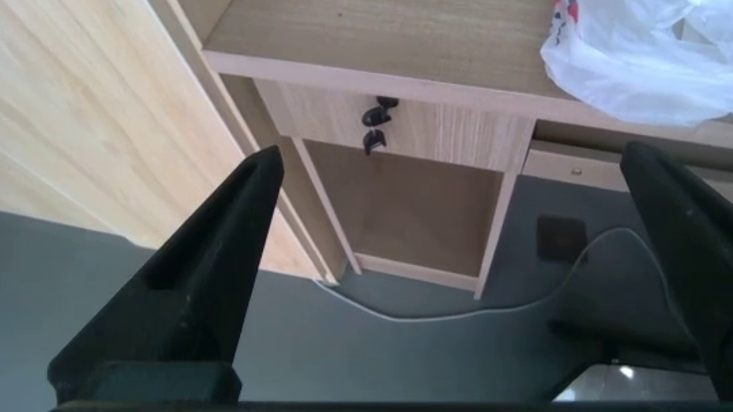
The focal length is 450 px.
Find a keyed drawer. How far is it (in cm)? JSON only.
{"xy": [460, 135], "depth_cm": 43.6}
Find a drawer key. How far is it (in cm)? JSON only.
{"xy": [374, 116], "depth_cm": 40.5}
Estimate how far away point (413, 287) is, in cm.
94.8
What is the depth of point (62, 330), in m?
0.910
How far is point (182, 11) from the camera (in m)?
0.363
